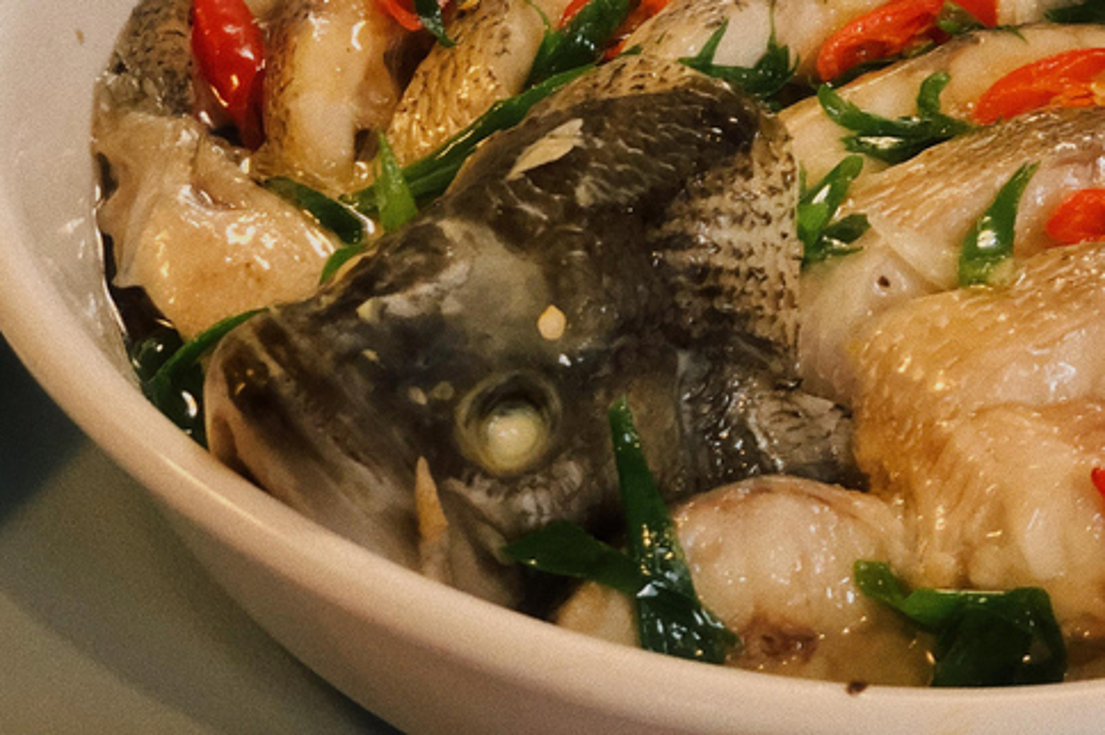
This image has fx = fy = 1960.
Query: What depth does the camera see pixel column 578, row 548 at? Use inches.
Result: Roughly 10.0 inches
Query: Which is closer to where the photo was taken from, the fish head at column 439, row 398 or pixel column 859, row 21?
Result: The fish head at column 439, row 398
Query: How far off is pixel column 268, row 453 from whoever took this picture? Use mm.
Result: Roughly 237 millimeters
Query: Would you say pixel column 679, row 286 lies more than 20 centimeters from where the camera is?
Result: Yes
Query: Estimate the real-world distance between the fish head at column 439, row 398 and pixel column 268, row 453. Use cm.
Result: Roughly 2.1 centimeters
